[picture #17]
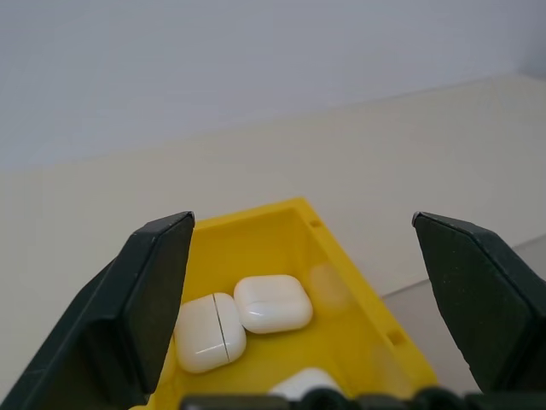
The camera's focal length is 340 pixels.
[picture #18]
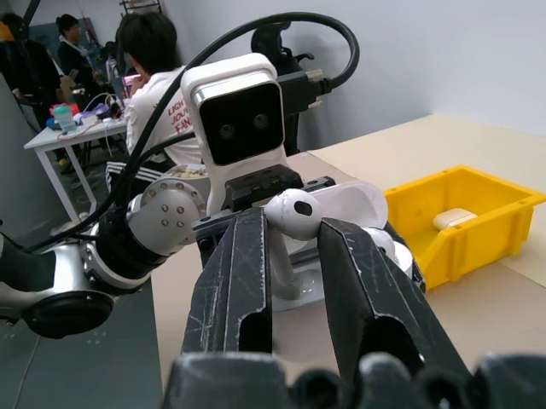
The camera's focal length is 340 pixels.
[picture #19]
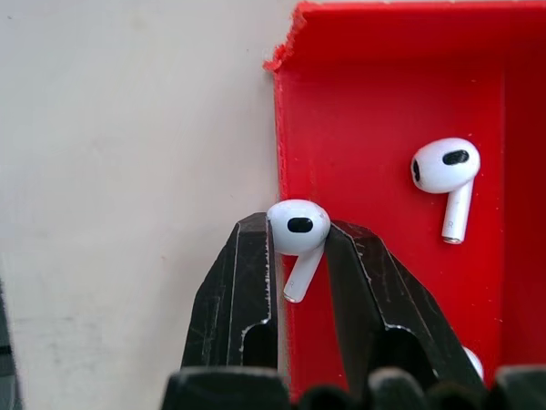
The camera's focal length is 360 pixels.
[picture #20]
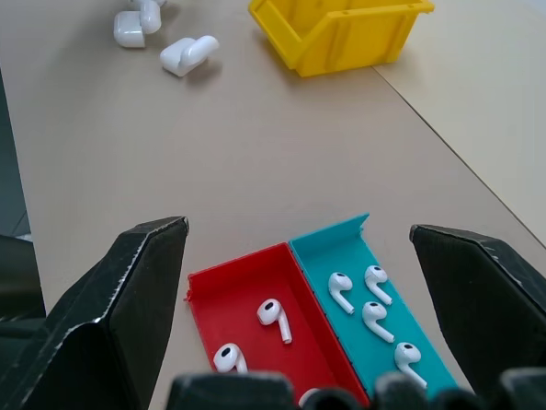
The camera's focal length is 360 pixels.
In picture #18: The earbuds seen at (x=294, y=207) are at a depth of ten centimetres.
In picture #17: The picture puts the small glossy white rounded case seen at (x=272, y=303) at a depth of twenty-one centimetres.
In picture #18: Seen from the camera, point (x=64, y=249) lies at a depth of twenty-nine centimetres.
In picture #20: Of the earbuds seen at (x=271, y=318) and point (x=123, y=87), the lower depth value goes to the earbuds seen at (x=271, y=318).
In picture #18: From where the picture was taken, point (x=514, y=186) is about thirty-nine centimetres away.
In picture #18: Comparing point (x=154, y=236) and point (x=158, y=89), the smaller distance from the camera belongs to point (x=154, y=236).
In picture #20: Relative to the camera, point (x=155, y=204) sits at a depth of twenty-nine centimetres.
